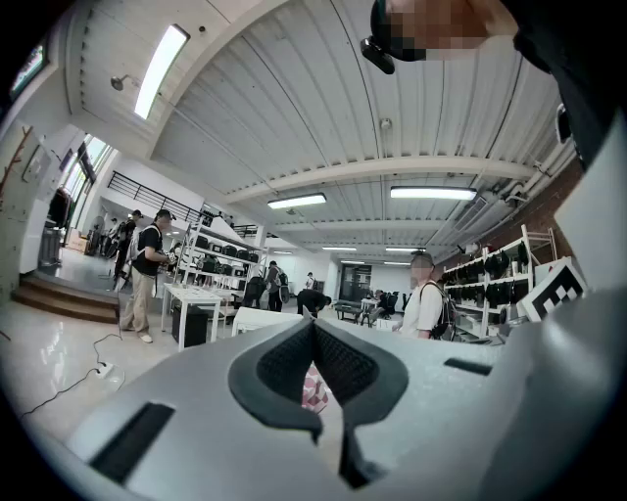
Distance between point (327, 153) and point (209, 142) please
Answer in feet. About 5.8 feet
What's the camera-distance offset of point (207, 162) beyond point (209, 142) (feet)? About 1.4 feet
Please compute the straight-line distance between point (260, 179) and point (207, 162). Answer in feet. About 3.4 feet
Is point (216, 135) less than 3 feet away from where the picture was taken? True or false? False
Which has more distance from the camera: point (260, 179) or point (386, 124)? Point (260, 179)
